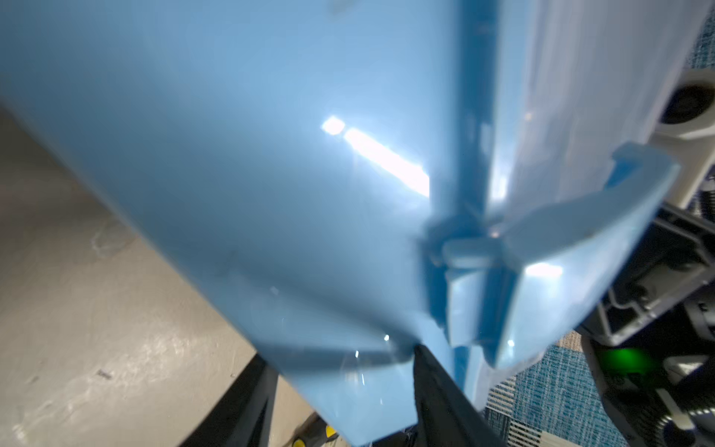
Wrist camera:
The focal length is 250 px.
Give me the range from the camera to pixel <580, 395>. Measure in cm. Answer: 54.9 cm
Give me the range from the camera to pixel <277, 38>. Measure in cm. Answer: 4.1 cm
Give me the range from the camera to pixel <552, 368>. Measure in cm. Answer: 57.1 cm
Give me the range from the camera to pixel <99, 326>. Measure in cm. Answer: 11.3 cm
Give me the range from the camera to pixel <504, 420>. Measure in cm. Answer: 63.1 cm
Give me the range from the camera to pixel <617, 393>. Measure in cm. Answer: 19.1 cm
